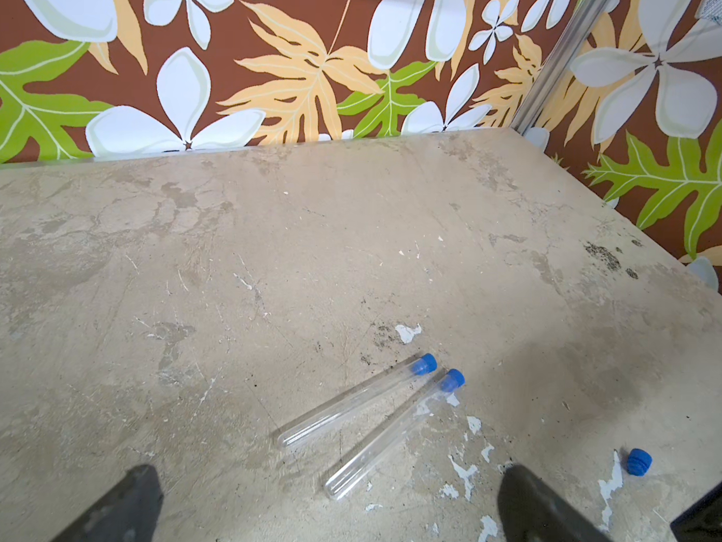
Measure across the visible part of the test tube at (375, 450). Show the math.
Physical size ~ 15.5 cm
Edge pixels: (329, 495), (459, 371)
Size in the image = sqrt((459 - 329)**2 + (495 - 371)**2) = 180 px
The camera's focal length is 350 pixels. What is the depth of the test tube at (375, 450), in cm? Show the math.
Depth = focal length * physical size / size in the image = 350 * 15.5 / 180 = 30.1 cm
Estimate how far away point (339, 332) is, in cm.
34.0
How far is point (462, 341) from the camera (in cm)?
36.7
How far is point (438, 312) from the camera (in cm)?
38.5
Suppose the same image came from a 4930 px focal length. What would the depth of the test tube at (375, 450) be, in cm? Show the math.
Depth = focal length * physical size / size in the image = 4930 * 15.5 / 180 = 424.5 cm
